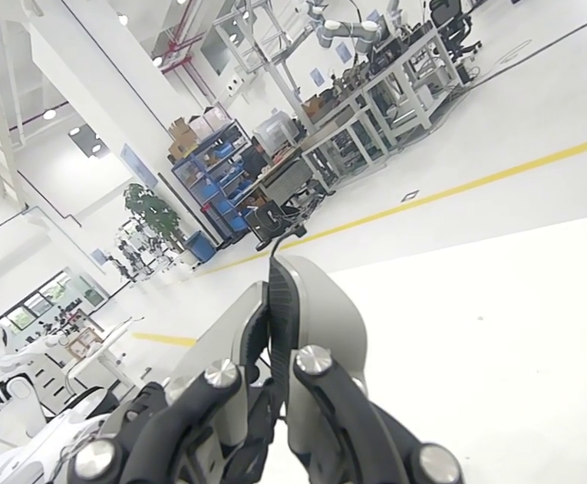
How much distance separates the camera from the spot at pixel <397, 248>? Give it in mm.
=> 2319 millimetres
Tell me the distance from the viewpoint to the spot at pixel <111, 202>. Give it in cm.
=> 655.8 centimetres
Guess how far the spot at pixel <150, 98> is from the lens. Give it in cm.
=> 491.4 centimetres
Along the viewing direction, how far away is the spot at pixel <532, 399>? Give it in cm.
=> 32.2 centimetres
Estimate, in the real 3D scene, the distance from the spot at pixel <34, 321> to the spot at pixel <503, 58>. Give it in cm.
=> 773.0 centimetres
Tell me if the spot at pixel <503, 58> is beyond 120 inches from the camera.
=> yes
